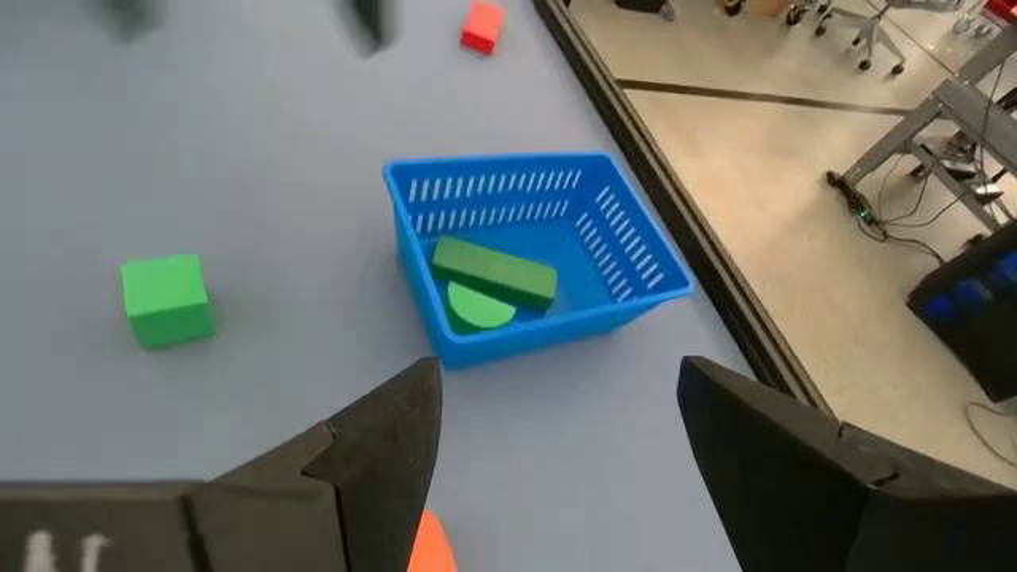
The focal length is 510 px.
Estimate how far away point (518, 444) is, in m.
0.260
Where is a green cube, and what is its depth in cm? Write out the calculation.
Location: (167, 309)
Edge pixels: (157, 259), (174, 343)
Apparent span = √((174 - 157)² + (343 - 259)²) = 86 px
Physical span ≈ 3.8 cm
Distance from the camera = focal length × physical span / apparent span = 510 × 3.8 / 86 = 22.5 cm
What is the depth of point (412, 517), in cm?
8.4
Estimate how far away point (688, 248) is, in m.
0.385
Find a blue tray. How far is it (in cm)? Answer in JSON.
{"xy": [549, 207], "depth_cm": 34.2}
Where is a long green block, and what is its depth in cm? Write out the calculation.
Location: (514, 278)
Edge pixels: (435, 256), (555, 292)
Apparent span = √((555 - 435)² + (292 - 256)²) = 125 px
Physical span ≈ 7.4 cm
Distance from the camera = focal length × physical span / apparent span = 510 × 7.4 / 125 = 30.2 cm
